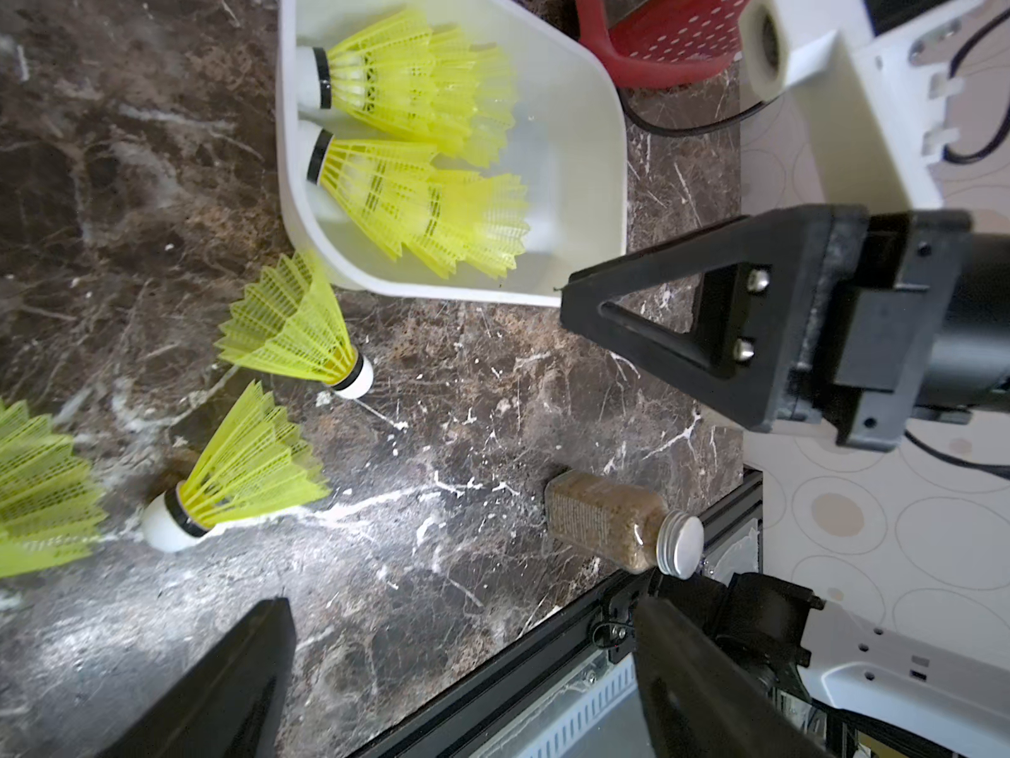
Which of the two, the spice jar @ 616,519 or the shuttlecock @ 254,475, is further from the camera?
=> the spice jar
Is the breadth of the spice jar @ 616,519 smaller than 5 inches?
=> yes
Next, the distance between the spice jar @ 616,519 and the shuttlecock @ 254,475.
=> 0.251 meters
